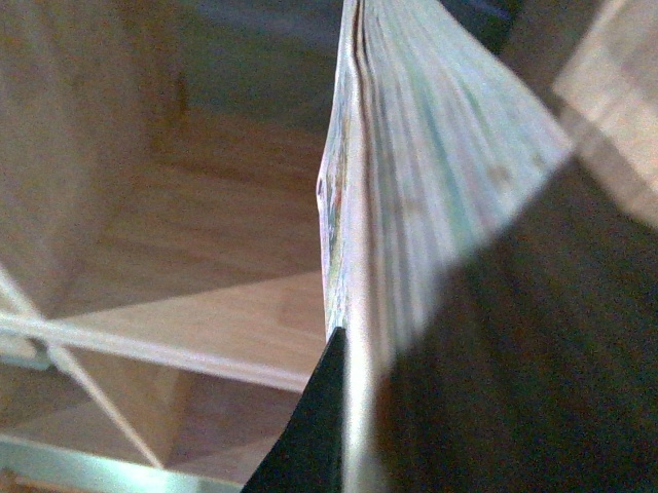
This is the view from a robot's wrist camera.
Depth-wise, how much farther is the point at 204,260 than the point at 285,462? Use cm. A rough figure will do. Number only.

33

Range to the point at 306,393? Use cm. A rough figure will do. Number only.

7

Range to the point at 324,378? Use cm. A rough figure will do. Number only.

8

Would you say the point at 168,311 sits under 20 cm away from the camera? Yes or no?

no

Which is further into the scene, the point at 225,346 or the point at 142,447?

point at 142,447

